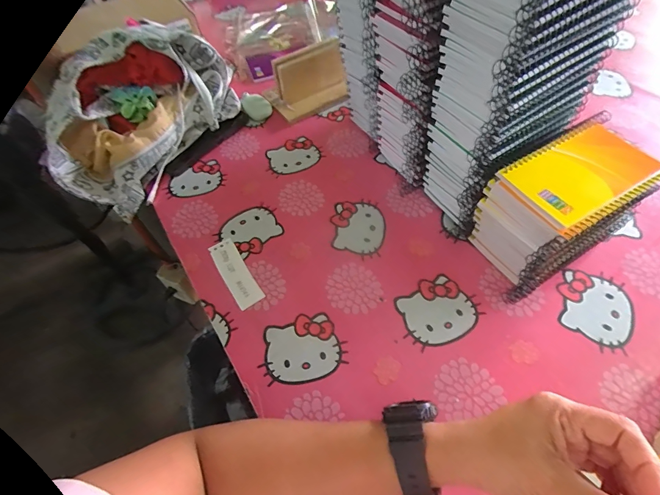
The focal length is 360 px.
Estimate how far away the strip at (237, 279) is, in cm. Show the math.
Edges: (217, 243), (254, 304)
Actual size ~ 8.9 cm
Size in the image = sqrt((254 - 217)**2 + (304 - 243)**2) = 71 px
Depth = focal length * actual size / size in the image = 360 * 8.9 / 71 = 45.1 cm
